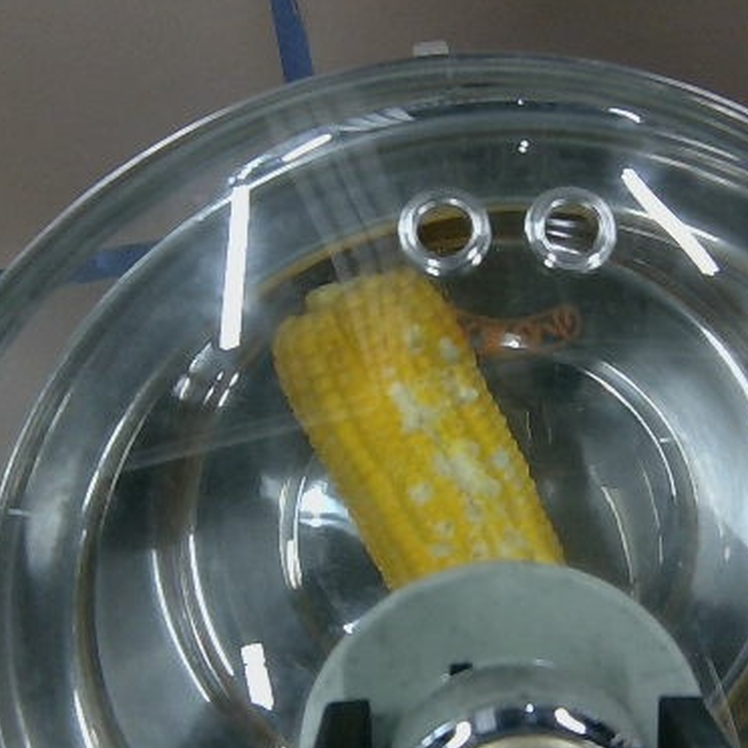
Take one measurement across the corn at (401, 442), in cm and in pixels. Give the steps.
True size ~ 4.8 cm
Edges: (333, 475), (493, 400)
Apparent size = sqrt((493 - 333)**2 + (475 - 400)**2) = 177 px
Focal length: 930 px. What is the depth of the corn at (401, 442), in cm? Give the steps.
Distance from the camera = focal length * true size / apparent size = 930 * 4.8 / 177 = 25.2 cm
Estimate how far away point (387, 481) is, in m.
0.243
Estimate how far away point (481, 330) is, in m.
0.250
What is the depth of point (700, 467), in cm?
26.6
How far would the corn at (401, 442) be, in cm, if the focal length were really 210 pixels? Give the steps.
Distance from the camera = focal length * true size / apparent size = 210 * 4.8 / 177 = 5.7 cm
